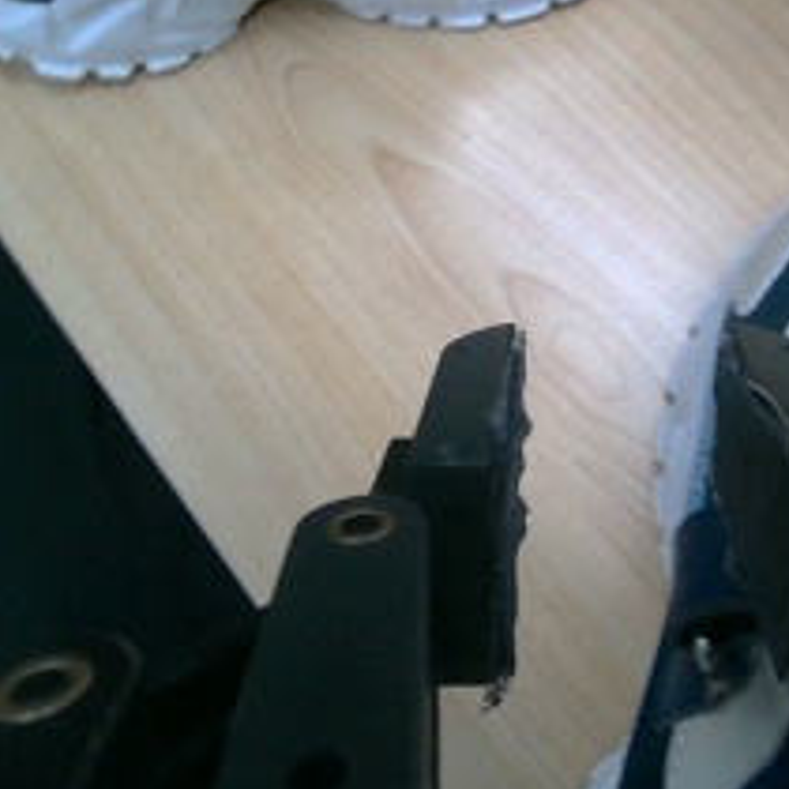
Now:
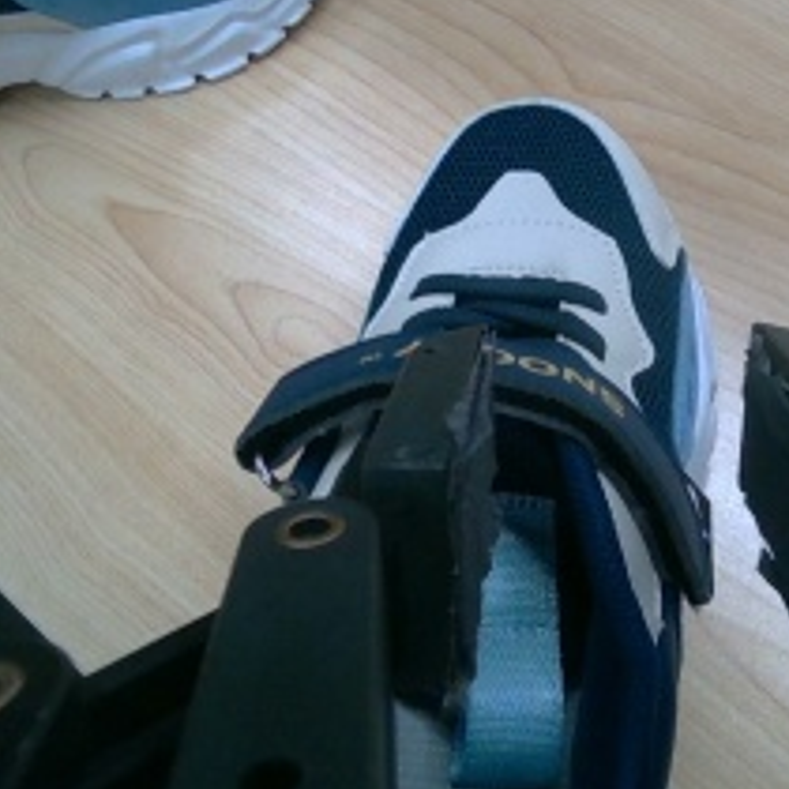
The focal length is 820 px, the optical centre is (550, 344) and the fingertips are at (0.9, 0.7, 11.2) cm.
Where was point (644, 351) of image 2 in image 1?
out of view
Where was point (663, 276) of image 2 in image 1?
out of view
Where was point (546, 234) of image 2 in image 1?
out of view
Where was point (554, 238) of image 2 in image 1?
out of view
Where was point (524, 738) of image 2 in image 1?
out of view
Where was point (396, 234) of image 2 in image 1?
[758, 291]
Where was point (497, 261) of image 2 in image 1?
out of view
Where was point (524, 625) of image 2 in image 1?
out of view
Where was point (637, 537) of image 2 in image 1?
out of view
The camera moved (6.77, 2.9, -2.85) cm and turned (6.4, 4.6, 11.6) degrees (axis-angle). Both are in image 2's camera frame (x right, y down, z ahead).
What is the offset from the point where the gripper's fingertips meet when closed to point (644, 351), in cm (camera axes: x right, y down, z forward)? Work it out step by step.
Match in image 1: out of view, so can't triangulate
Depth ≈ 17.7 cm
Right of the camera = (x − centre x) × depth / focal length = (644 − 550) × 17.7 / 820 = 2.0 cm
Down from the camera = (y − centre y) × depth / focal length = (351 − 344) × 17.7 / 820 = 0.2 cm
From the fingertips = (right, down, depth) − fingertips = (2.0, 0.2, 17.7) − (0.9, 0.7, 11.2) = (1.1, -0.5, 6.5) cm
Would the fingertips close on that exact spot? no
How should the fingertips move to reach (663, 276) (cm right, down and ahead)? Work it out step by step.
Match in image 1: out of view, so can't triangulate
Depth ≈ 19.6 cm
Right of the camera = (x − centre x) × depth / focal length = (663 − 550) × 19.6 / 820 = 2.7 cm
Down from the camera = (y − centre y) × depth / focal length = (276 − 344) × 19.6 / 820 = -1.6 cm
From the fingertips = (right, down, depth) − fingertips = (2.7, -1.6, 19.6) − (0.9, 0.7, 11.2) = (1.8, -2.3, 8.4) cm
Would the fingertips close on that exact spot? no
